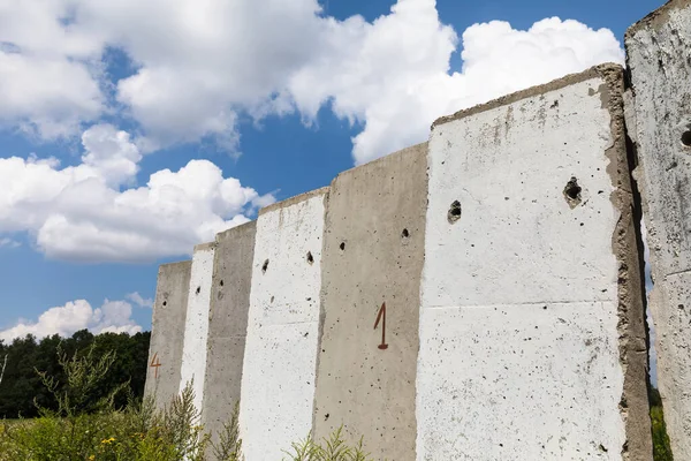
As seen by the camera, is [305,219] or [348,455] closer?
[348,455]

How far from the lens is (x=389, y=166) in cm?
497

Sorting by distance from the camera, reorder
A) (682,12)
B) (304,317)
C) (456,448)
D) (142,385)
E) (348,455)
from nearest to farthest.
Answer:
(682,12) → (456,448) → (348,455) → (304,317) → (142,385)

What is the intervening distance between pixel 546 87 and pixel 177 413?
3.94m

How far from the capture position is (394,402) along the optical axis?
4441 millimetres

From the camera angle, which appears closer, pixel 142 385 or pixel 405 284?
pixel 405 284

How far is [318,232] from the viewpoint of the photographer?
5637 mm

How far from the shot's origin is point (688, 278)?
289 centimetres

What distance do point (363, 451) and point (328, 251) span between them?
177 cm

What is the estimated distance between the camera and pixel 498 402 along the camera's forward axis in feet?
12.2

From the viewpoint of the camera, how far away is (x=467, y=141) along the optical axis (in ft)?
14.0

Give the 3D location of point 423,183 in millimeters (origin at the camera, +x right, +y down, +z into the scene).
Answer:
(607, -364, 4582)

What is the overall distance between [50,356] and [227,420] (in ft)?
107

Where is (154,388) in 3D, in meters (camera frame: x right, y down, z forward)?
(-2.68, 2.22, 8.24)

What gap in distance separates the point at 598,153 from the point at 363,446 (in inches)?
110

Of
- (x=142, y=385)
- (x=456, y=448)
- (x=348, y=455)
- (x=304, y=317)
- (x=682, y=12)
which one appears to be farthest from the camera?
(x=142, y=385)

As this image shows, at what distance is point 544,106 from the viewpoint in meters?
3.83

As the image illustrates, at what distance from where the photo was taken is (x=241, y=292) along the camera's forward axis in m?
6.76

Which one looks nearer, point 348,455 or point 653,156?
point 653,156

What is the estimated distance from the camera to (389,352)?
4.58 metres

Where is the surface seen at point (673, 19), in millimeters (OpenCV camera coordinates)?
(1748, -1127, 3131)

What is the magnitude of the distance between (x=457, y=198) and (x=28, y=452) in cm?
423

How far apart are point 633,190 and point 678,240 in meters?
0.51
